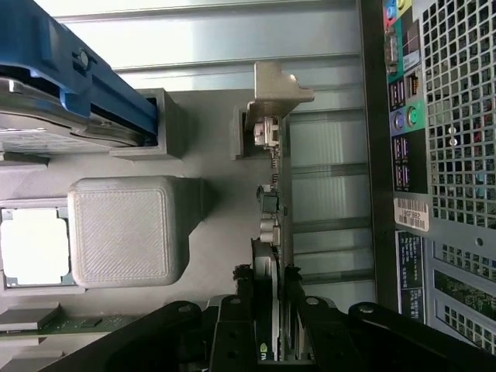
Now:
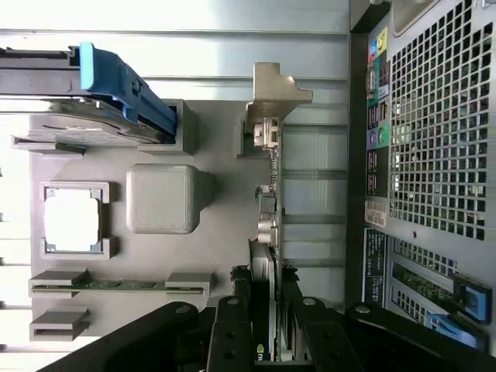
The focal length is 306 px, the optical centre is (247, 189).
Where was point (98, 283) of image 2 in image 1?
[72, 322]
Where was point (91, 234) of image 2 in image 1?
[61, 262]
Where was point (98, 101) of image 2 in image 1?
[10, 81]
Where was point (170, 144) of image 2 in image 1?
[151, 146]
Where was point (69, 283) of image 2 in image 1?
[34, 326]
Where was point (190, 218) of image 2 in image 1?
[172, 260]
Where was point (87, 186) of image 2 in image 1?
[53, 203]
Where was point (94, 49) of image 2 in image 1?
out of view
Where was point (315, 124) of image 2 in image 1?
[325, 110]
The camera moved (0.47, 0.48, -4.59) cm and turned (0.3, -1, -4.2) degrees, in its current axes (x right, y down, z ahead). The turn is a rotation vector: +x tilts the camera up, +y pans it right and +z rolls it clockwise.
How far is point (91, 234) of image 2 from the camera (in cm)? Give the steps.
Match in image 1: (61, 262)
Lens distortion: small
With the camera's turn undone = (61, 262) rotated by (-0.3, 1, 4.2) degrees = (63, 249)
Disparity in x = 63 - 91 = -28 px
Pixels from centre = 63 - 247 = -184 px
Depth = (focal length * move right - pixels from centre * move ahead) / disparity = (306 * 0.47 - (-184) * (-4.59)) / (-28) = (143.82 - 844.56) / (-28) = -700.74 / (-28) = 25.0 cm
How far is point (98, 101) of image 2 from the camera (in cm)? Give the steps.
Match in image 1: (10, 81)
Lens distortion: small
With the camera's turn undone = (10, 81) rotated by (-0.3, 1, 4.2) degrees = (27, 68)
Disparity in x = 27 - 98 = -71 px
Pixels from centre = 27 - 247 = -220 px
Depth = (focal length * move right - pixels from centre * move ahead) / disparity = (306 * 0.47 - (-220) * (-4.59)) / (-71) = (143.82 - 1009.8) / (-71) = -865.98 / (-71) = 12.2 cm
